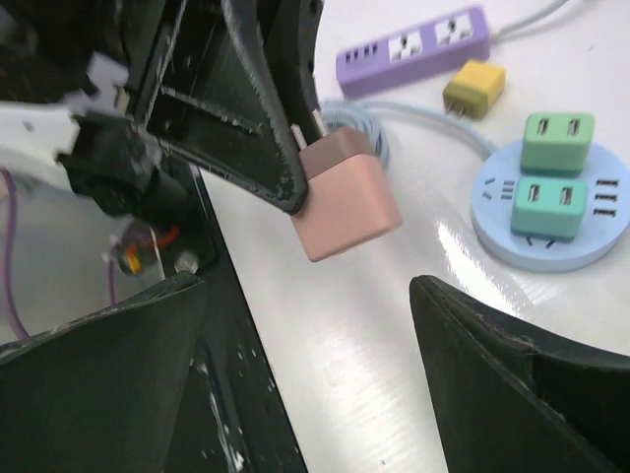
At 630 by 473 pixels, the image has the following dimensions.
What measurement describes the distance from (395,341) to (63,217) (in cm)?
53.4

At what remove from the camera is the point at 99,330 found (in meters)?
0.086

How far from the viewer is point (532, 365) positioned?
0.223 ft

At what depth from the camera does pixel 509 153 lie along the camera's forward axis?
312mm

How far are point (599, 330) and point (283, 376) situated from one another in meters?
0.246

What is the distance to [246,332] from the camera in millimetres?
377

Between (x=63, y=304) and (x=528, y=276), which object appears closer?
(x=528, y=276)

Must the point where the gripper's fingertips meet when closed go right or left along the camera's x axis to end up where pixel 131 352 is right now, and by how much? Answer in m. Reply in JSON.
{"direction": "left", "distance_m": 0.041}

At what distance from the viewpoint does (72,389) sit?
0.069m

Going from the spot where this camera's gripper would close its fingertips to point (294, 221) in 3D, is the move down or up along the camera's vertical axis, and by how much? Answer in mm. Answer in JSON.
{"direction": "up", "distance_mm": 24}

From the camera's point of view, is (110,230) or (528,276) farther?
(110,230)

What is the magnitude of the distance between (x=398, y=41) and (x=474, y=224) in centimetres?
22.6

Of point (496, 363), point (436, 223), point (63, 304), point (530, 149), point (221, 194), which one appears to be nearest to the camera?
point (496, 363)

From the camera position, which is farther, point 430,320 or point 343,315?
point 343,315

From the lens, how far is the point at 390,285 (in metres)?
0.337

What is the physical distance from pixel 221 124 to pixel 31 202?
63.5 centimetres

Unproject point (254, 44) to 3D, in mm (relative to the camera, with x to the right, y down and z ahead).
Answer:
(-24, -78, 158)

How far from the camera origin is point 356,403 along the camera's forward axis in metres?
0.309

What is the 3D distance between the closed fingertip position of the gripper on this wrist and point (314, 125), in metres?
0.078

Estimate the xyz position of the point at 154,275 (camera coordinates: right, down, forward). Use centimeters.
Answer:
(-18.8, 5.0, 45.7)

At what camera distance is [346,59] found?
0.438 metres

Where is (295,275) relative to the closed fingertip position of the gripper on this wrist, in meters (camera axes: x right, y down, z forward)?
(-0.014, 0.023, 0.231)

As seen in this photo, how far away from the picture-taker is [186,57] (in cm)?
16.7

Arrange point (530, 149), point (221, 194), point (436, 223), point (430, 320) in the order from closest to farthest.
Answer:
1. point (430, 320)
2. point (530, 149)
3. point (436, 223)
4. point (221, 194)

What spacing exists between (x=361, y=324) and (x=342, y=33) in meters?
0.379

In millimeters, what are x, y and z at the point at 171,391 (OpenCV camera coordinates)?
(-43, 49, 118)

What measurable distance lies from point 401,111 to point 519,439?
38.0cm
